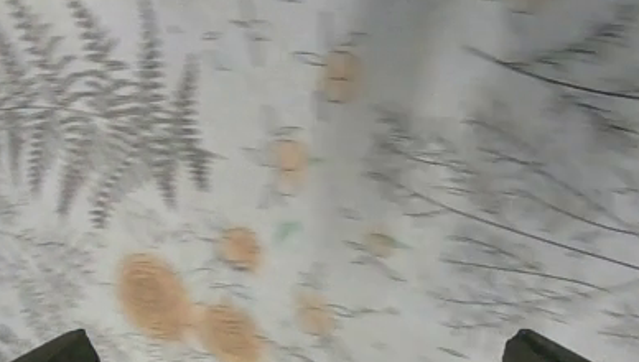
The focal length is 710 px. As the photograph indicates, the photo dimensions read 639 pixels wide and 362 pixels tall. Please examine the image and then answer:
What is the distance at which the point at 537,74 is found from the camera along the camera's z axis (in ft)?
0.64

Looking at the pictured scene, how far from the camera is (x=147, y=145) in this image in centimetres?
27.5

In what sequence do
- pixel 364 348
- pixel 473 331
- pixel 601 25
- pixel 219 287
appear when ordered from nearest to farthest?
1. pixel 601 25
2. pixel 473 331
3. pixel 364 348
4. pixel 219 287

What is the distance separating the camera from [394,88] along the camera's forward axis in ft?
0.71

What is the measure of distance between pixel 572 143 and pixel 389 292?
0.250 feet

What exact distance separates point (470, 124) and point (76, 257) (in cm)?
19.1

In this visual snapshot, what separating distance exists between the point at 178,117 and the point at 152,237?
0.05 m

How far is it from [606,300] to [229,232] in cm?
13.2

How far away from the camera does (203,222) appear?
0.886 ft

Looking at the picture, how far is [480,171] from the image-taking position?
211 millimetres

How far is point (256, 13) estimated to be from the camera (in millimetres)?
236

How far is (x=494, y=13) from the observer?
0.651 feet

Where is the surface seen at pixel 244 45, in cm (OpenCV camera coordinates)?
(-2.5, -4.4, 24.1)

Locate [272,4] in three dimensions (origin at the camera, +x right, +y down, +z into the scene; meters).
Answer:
(-0.015, -0.055, 0.232)

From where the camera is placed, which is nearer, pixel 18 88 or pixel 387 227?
pixel 387 227

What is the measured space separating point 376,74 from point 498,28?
3.9cm

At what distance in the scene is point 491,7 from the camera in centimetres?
19.9

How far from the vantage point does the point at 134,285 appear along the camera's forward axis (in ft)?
0.98

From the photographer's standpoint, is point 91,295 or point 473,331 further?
point 91,295

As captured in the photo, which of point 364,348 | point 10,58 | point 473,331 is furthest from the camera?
point 10,58

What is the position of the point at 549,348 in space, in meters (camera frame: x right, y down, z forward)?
(0.040, 0.030, 0.124)

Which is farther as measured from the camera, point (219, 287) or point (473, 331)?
point (219, 287)

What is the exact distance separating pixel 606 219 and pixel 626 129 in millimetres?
25
